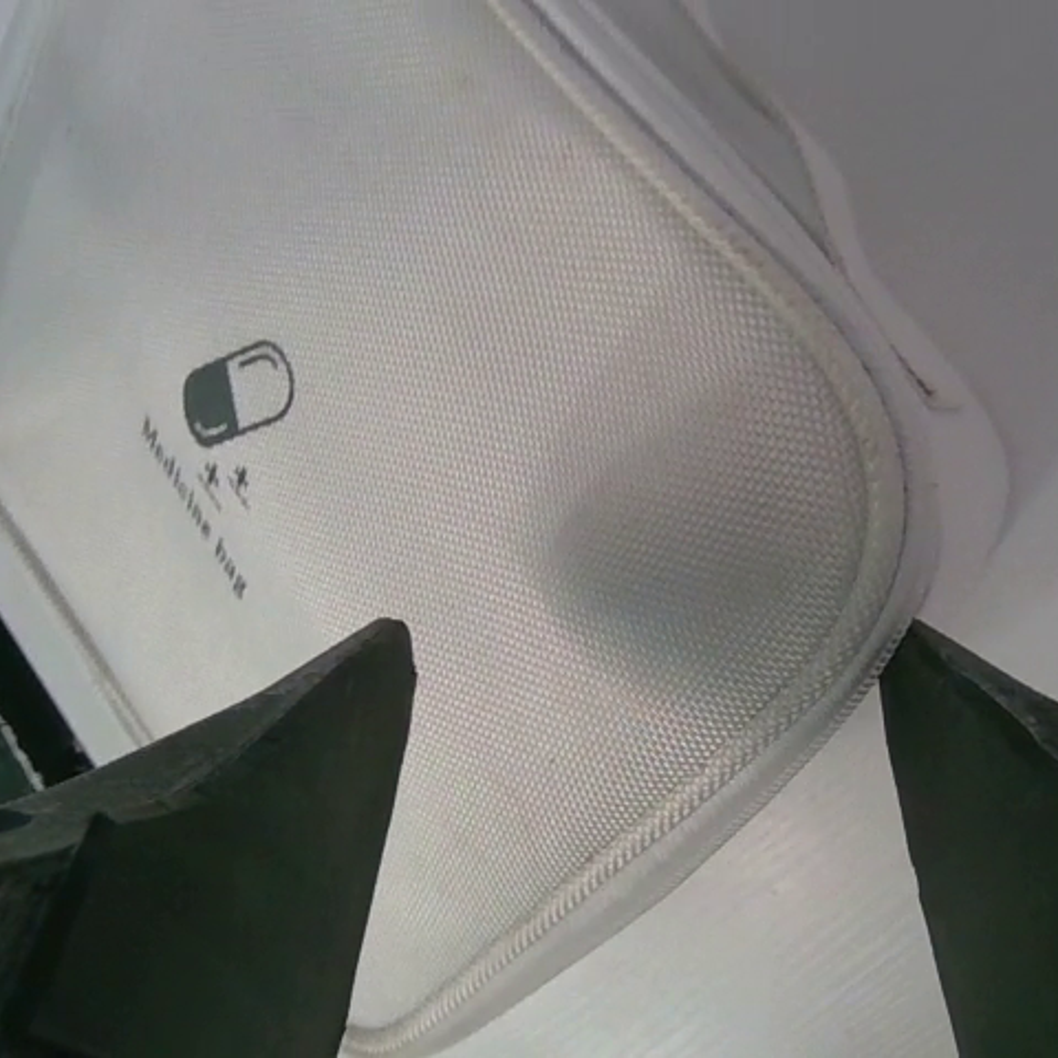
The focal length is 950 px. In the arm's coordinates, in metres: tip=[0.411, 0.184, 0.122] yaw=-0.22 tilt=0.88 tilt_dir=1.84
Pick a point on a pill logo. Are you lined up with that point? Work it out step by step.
Pill logo: at (236, 391)
Spot straight below the gripper: (676, 624)
Error right in the picture ≈ -0.109 m
Error up in the picture ≈ 0.039 m
Picture right, in the arm's axes = (cos(yaw), sin(yaw)) = (cos(-0.22), sin(-0.22)) = (0.976, -0.218)
Picture up, in the arm's axes = (-sin(yaw), cos(yaw)) = (0.218, 0.976)
Move = error right * picture right + error up * picture up = -0.109 * (0.976, -0.218) + 0.039 * (0.218, 0.976) = (-0.098, 0.062) m
Target = tip + move = (0.411, 0.184) + (-0.098, 0.062) = (0.313, 0.246) m
Length of the move = sqrt((-0.098)^2 + 0.062^2) = 0.116 m
Lined up (within 0.02 m)? 0.116 >= 0.02, so no
